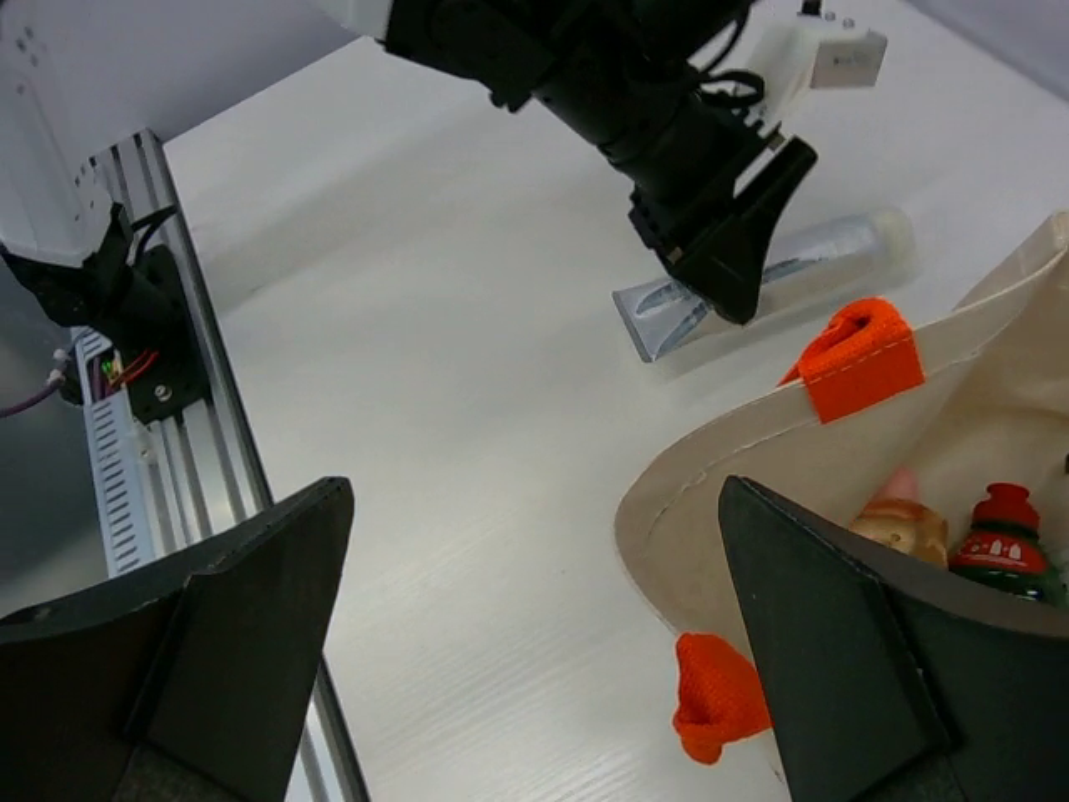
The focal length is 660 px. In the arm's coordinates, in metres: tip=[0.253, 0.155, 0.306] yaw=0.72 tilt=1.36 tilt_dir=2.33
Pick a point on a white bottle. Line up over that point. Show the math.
White bottle: pixel (837, 259)
Going straight down, the gripper lands at: (626, 656)
Gap right in the image ≈ 0.168 m
Gap up in the image ≈ 0.257 m
Image right, in the arm's axes = (cos(yaw), sin(yaw)) = (cos(0.72), sin(0.72)) = (0.752, 0.659)
Image up, in the arm's axes = (-sin(yaw), cos(yaw)) = (-0.659, 0.752)
Move = gap right · image right + gap up · image up = 0.168 · (0.752, 0.659) + 0.257 · (-0.659, 0.752) = (-0.043, 0.304) m
Goal = tip + move = (0.253, 0.155) + (-0.043, 0.304) = (0.210, 0.459) m
Distance to move = √((-0.043)² + 0.304²) = 0.307 m
Lined up to begin with (within 0.02 m)? 0.307 ≥ 0.02, so no
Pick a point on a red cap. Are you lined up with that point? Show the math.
Red cap: pixel (1008, 505)
Going straight down, the gripper lands at: (626, 656)
Gap right in the image ≈ 0.218 m
Gap up in the image ≈ 0.067 m
Image right, in the arm's axes = (cos(yaw), sin(yaw)) = (cos(0.72), sin(0.72)) = (0.752, 0.659)
Image up, in the arm's axes = (-sin(yaw), cos(yaw)) = (-0.659, 0.752)
Move = gap right · image right + gap up · image up = 0.218 · (0.752, 0.659) + 0.067 · (-0.659, 0.752) = (0.120, 0.194) m
Goal = tip + move = (0.253, 0.155) + (0.120, 0.194) = (0.373, 0.349) m
Distance to move = √(0.120² + 0.194²) = 0.228 m
Lined up (within 0.02 m)? 0.228 ≥ 0.02, so no
